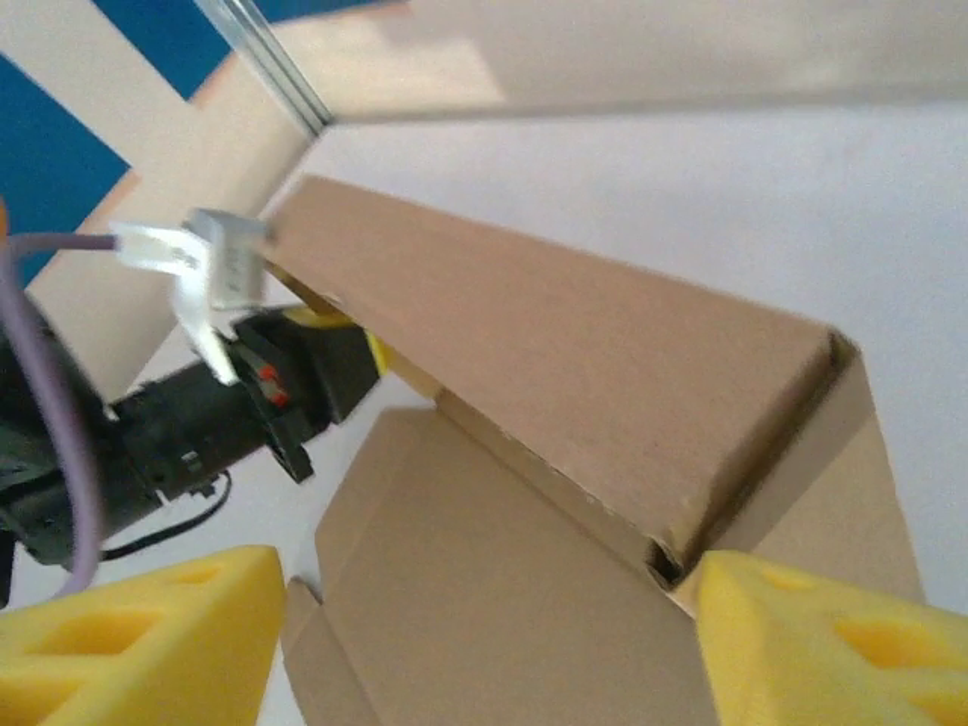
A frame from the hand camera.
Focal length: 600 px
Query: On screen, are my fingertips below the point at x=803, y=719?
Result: No.
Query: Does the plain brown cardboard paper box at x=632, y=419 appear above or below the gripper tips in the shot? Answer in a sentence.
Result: In the shot, the plain brown cardboard paper box at x=632, y=419 is above the gripper tips.
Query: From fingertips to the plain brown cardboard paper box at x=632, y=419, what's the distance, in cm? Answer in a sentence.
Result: From the fingertips, the distance to the plain brown cardboard paper box at x=632, y=419 comes to 5.1 centimetres.
